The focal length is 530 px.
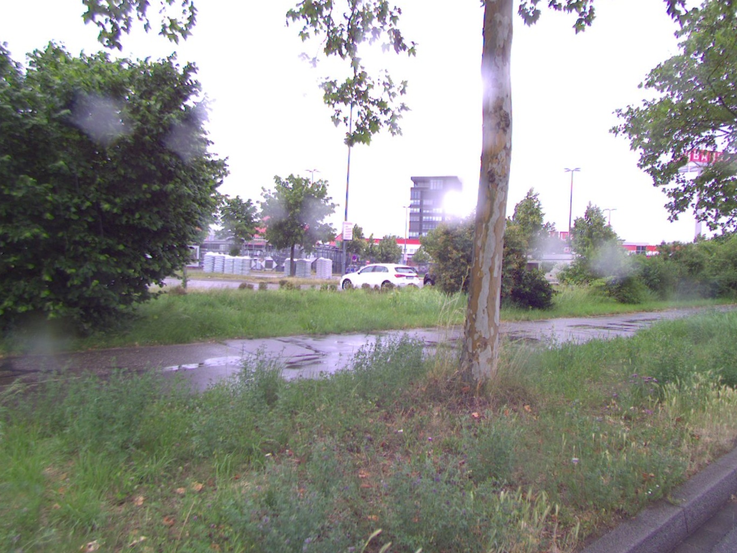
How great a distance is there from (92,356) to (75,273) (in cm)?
134

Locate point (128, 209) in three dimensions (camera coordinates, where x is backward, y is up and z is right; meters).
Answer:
(-8.60, 1.04, -3.87)

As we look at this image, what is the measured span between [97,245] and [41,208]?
2.88 feet

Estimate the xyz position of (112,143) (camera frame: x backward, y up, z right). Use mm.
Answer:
(-8038, 1923, -3865)

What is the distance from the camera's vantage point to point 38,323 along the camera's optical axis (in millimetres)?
8602

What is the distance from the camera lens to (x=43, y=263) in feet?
26.2

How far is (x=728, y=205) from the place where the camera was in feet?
55.0

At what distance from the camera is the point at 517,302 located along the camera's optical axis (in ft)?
60.1

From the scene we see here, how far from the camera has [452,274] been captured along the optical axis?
18214mm

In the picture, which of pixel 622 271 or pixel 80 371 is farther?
pixel 622 271

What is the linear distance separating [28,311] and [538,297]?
597 inches

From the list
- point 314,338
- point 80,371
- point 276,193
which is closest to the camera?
point 80,371

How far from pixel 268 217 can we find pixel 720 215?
89.2 feet

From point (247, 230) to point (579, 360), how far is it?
2049 inches

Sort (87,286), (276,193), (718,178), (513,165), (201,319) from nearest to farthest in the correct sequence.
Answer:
(513,165) < (87,286) < (201,319) < (718,178) < (276,193)

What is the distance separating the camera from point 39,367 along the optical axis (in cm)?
692

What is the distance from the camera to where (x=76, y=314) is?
8.07 m

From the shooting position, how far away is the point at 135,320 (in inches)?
390

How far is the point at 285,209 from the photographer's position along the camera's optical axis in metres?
36.0

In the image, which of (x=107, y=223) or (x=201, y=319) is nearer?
(x=107, y=223)

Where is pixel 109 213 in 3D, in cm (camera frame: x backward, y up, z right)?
(-827, 94, -402)

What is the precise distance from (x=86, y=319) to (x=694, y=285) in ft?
94.8

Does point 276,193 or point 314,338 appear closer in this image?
point 314,338
